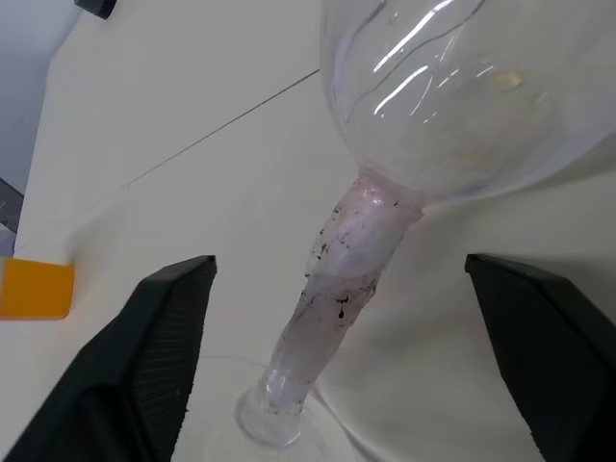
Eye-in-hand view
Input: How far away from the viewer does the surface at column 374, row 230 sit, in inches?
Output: About 3.6 in.
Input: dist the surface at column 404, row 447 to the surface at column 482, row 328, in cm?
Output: Somewhere around 4.2 cm.
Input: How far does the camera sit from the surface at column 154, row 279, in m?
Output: I'd say 0.076 m.
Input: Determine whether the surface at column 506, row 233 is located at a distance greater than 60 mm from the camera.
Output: Yes.
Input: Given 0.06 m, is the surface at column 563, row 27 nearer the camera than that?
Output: No.
